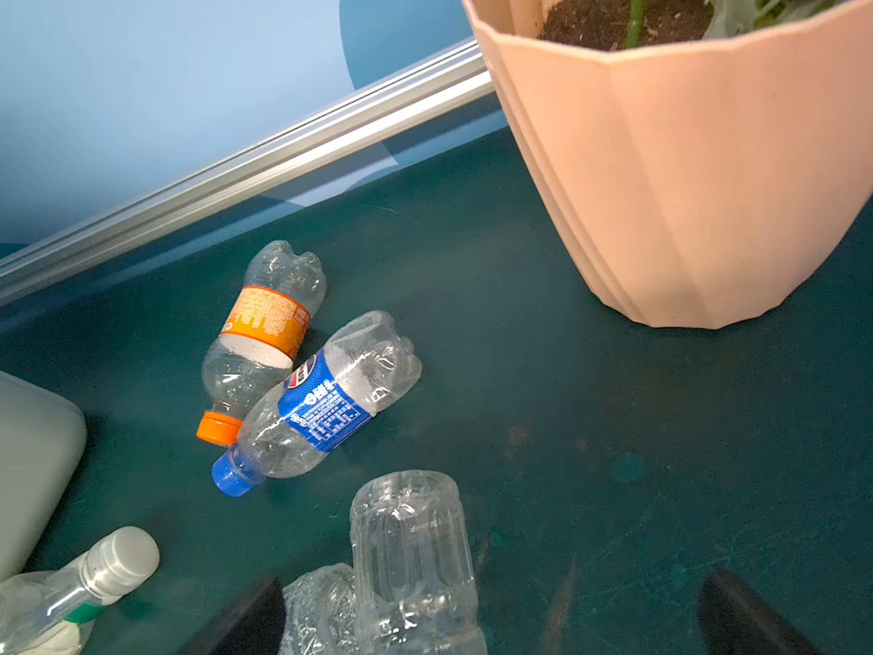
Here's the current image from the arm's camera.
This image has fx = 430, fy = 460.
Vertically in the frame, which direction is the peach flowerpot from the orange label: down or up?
Up

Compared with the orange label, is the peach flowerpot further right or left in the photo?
Right

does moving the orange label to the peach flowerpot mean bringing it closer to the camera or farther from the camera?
Closer

